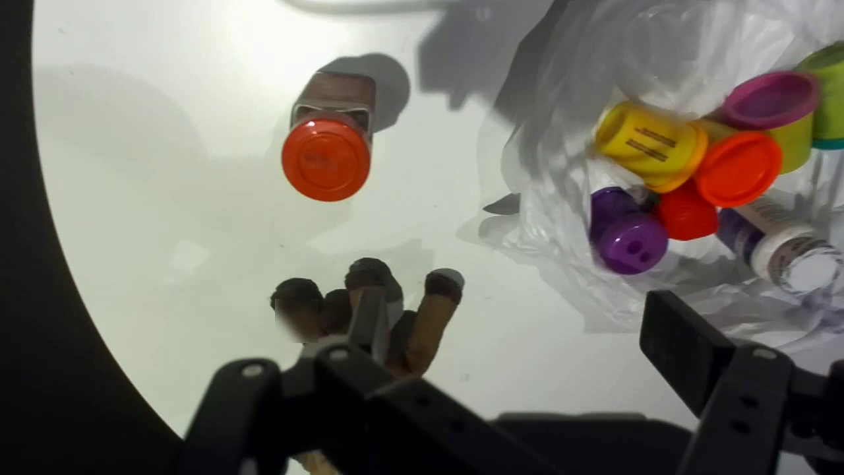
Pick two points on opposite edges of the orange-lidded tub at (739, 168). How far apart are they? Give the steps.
Actual size ≈ 5.4 cm
Edge pixels: (701, 163), (782, 165)
Apparent size = sqrt((782 - 701)^2 + (165 - 163)^2) = 81 px
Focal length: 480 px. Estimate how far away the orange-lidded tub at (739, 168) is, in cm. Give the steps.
Distance = focal length * actual size / apparent size = 480 * 5.4 / 81 = 32.0 cm
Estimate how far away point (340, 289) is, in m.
0.408
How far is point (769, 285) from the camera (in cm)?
35.5
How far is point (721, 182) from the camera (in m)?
0.319
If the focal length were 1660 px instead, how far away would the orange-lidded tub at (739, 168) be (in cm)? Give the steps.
Distance = focal length * actual size / apparent size = 1660 * 5.4 / 81 = 110.7 cm
